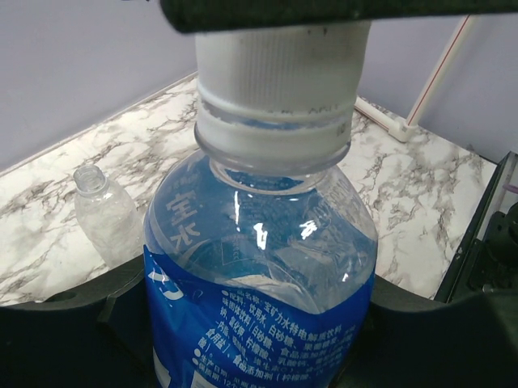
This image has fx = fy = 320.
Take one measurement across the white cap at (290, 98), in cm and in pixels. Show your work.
Real span ≈ 3.2 cm
Edge pixels: (201, 98), (355, 98)
Apparent span = 355 - 201 = 154 px
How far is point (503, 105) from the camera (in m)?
0.678
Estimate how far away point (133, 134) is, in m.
0.665
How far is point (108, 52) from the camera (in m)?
0.626
